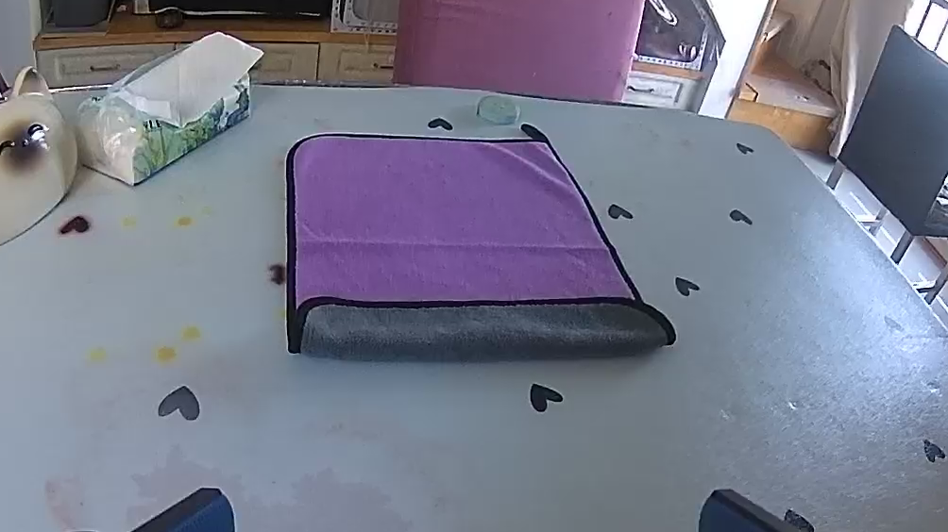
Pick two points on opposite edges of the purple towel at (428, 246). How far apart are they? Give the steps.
Physical size ≈ 29.3 cm
Edges: (289, 245), (613, 249)
Size in pixels = √((613 − 289)² + (249 − 245)²) = 324 px
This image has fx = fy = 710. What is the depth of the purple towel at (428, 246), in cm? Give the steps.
Distance from the camera = focal length × physical size ÷ size in pixels = 710 × 29.3 ÷ 324 = 64.2 cm
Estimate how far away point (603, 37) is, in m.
2.081
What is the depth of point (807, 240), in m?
0.748
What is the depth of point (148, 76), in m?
0.614
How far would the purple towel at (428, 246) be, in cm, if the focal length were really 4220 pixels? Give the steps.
Distance from the camera = focal length × physical size ÷ size in pixels = 4220 × 29.3 ÷ 324 = 381.6 cm
